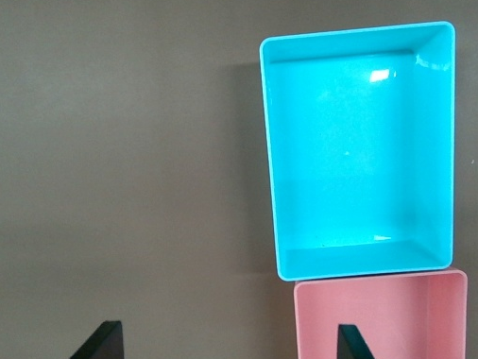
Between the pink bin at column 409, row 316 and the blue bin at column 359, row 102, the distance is 36.1 cm.
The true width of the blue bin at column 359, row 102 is 25.9 cm.
